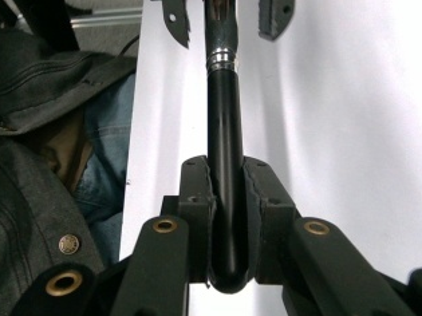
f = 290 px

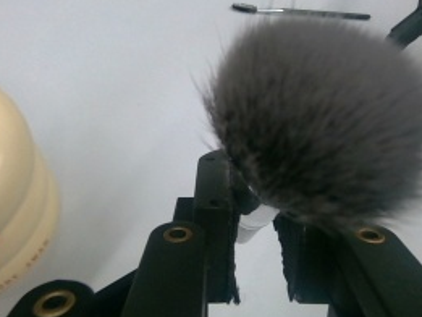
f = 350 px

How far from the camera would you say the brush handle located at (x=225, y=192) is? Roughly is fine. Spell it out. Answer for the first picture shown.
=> ninety-five millimetres
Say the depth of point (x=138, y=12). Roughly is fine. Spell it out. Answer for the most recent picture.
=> three hundred thirty-six millimetres
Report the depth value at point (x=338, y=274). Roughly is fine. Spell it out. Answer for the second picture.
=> seventy millimetres
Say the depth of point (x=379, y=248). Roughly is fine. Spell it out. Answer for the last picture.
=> sixty-eight millimetres
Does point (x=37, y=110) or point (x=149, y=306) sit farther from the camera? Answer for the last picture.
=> point (x=37, y=110)
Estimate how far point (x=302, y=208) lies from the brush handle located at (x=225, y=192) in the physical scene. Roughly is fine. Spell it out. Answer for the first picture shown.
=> ninety-nine millimetres
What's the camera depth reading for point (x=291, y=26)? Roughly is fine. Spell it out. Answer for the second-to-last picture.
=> two hundred thirty-five millimetres
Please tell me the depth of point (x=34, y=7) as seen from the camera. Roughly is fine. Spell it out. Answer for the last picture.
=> three hundred fifteen millimetres
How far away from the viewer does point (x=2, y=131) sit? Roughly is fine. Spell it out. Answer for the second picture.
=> one hundred fifty-four millimetres
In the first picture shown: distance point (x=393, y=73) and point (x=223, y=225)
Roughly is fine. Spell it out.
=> one hundred ninety-one millimetres
